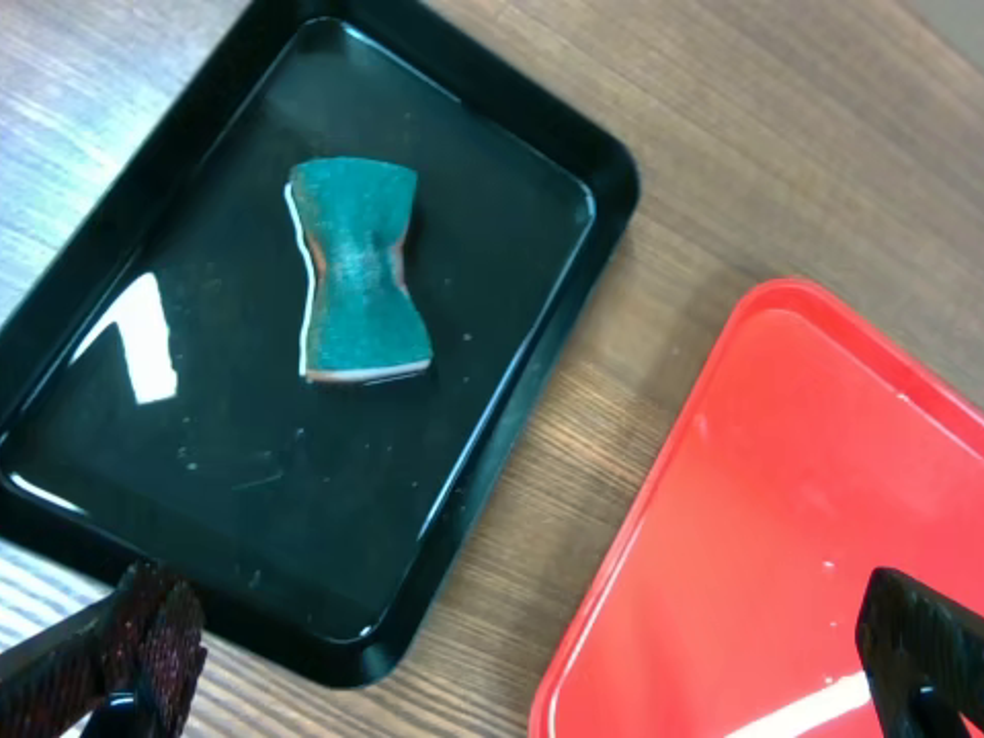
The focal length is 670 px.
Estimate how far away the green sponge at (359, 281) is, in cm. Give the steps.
Actual size ≈ 9.5 cm
Opposite edges: (349, 158), (367, 379)
Size in the image = √((367 − 349)² + (379 − 158)²) = 222 px
Depth = focal length × actual size / size in the image = 670 × 9.5 / 222 = 28.7 cm
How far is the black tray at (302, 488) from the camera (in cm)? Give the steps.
Actual size ≈ 19.8 cm
Opposite edges: (94, 209), (514, 436)
Size in the image = √((514 − 94)² + (436 − 209)²) = 477 px
Depth = focal length × actual size / size in the image = 670 × 19.8 / 477 = 27.8 cm
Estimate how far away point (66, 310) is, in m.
0.266
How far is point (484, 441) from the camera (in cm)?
31.8
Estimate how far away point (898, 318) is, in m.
0.408
